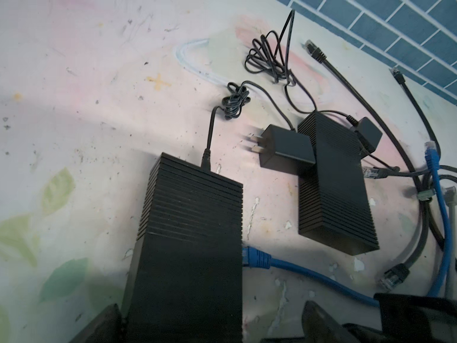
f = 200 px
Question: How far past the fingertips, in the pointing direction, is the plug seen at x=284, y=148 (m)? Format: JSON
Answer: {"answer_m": 0.128}

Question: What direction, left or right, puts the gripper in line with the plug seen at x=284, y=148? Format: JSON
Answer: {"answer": "right"}

